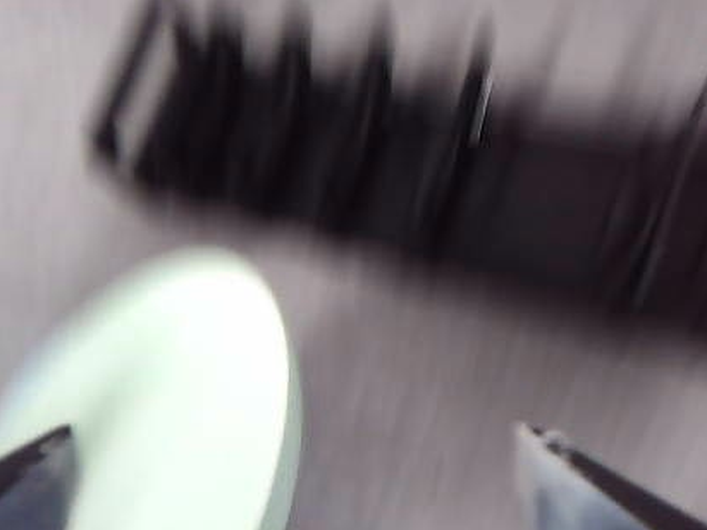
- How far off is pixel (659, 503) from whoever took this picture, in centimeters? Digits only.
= 10.8
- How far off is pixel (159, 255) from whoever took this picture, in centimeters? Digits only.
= 53.3
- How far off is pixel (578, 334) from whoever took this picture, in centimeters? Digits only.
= 43.2
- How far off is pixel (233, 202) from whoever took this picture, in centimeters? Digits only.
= 49.4
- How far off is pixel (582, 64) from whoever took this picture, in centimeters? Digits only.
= 48.5
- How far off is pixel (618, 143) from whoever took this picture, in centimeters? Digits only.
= 45.3
